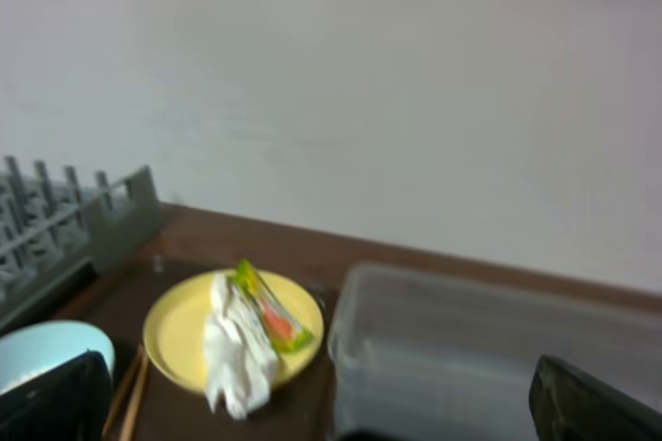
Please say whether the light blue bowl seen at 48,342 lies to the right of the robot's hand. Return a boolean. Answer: False
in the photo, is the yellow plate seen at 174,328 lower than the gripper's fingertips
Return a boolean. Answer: False.
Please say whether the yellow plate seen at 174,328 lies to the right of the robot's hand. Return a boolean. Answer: False
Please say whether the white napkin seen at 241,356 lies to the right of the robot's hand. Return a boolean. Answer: False
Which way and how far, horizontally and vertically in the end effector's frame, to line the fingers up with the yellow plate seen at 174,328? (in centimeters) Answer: Go 15.4 cm left and 21.2 cm down.
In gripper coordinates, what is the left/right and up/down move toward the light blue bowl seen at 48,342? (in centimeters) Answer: Shift 25.2 cm left and 18.6 cm down.
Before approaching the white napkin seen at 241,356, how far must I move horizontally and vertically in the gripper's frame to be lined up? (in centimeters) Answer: You'd move 7.1 cm left and 19.9 cm down.
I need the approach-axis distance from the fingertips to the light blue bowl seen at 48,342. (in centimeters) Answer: 24.6 cm along the approach axis.
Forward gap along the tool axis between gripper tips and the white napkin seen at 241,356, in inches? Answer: I'd say 9.7 in.
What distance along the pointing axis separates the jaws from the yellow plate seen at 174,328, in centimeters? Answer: About 30.5 cm.
